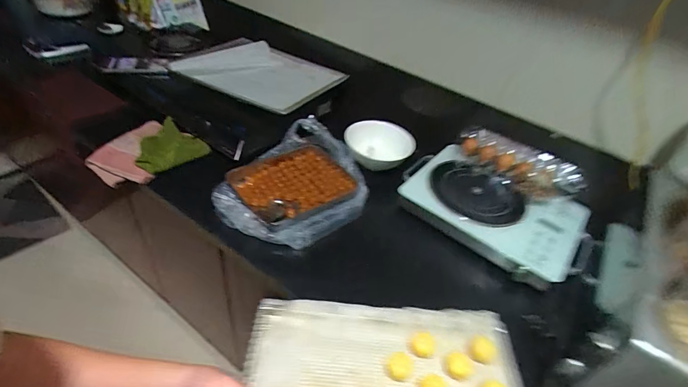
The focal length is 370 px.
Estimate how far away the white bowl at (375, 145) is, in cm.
98.8
